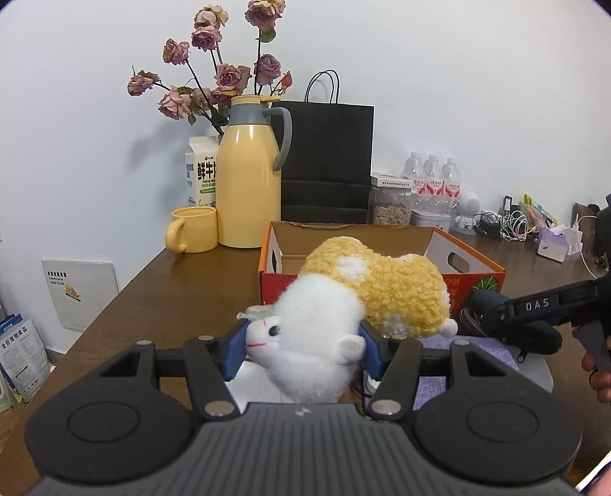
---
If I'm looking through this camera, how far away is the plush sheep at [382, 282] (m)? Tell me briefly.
I'd estimate 0.155m.
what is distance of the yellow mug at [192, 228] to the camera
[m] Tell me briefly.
About 0.523m.
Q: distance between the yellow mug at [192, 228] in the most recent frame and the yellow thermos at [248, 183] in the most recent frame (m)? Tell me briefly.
Approximately 0.140m.
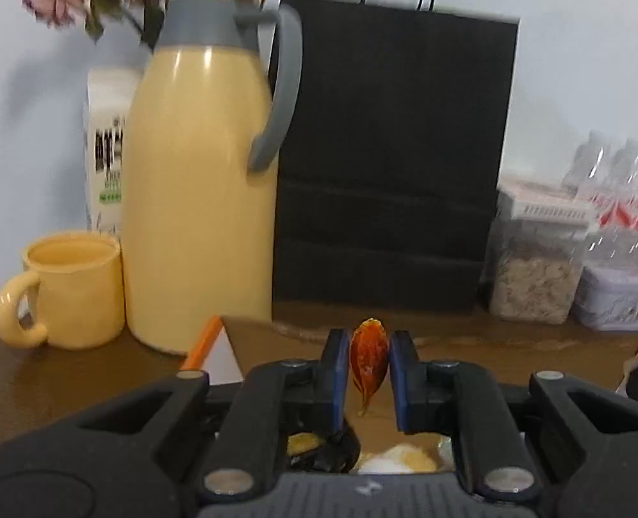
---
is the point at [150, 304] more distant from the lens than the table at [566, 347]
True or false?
True.
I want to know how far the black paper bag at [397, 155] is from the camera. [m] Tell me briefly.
I'd estimate 0.478m.
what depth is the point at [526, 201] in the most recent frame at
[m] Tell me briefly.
I'd estimate 0.429m.
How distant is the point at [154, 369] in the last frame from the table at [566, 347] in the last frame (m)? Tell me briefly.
About 0.322m.
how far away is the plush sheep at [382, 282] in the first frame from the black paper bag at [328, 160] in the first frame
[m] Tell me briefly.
Somewhere around 0.569m.
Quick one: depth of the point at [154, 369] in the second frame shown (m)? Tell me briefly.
Its depth is about 0.371m.
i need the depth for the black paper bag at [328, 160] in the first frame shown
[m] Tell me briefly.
Close to 0.668m.
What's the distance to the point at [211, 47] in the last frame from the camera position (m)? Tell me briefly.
Depth: 0.338m.
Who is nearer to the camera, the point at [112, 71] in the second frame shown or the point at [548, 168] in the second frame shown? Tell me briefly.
The point at [112, 71] in the second frame shown, I think.
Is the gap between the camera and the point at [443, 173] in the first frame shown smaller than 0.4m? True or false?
False.
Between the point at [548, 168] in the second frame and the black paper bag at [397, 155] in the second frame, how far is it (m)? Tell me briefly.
Straight line: 0.240m.
